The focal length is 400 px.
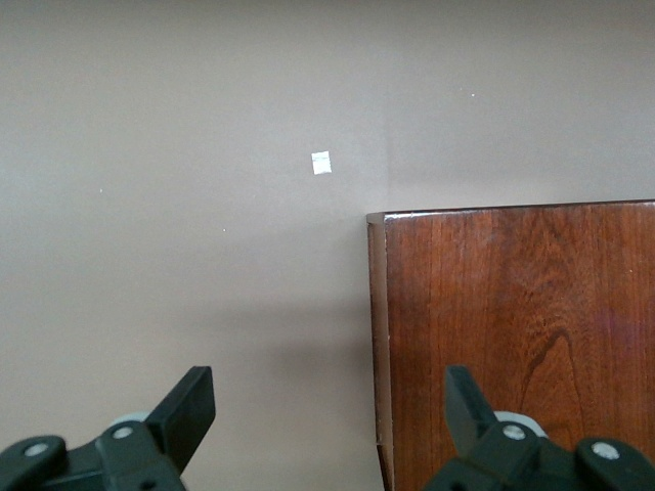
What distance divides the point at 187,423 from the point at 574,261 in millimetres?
345

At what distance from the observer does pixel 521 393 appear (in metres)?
0.357

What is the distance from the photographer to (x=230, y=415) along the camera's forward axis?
0.571 meters

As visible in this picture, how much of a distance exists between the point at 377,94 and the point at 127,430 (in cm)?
51.6

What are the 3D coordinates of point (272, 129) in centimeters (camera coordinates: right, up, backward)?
(-7.9, 16.5, -54.2)

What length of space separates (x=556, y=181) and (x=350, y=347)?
14.56 inches

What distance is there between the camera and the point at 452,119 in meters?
0.541

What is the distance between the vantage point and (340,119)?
54.1cm

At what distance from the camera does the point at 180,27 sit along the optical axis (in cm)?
53.3

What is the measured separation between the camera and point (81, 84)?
21.20 inches

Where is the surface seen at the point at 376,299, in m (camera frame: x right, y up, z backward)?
(0.053, -0.058, -0.467)

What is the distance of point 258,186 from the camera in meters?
0.547

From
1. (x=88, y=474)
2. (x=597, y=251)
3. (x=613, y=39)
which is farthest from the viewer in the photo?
(x=613, y=39)

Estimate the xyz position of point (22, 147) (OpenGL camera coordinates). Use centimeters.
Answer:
(-42.8, 14.2, -54.6)

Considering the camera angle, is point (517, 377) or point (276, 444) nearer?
point (517, 377)

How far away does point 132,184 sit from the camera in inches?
21.56

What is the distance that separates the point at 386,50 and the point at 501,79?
0.163 meters

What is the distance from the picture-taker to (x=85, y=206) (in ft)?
1.805

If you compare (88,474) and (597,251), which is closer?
(88,474)

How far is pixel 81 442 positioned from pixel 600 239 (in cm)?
70.7

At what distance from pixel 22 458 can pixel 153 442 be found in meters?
0.030

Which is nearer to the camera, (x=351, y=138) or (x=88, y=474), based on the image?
(x=88, y=474)

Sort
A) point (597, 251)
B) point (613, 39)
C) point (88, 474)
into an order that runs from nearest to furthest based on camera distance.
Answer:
point (88, 474)
point (597, 251)
point (613, 39)
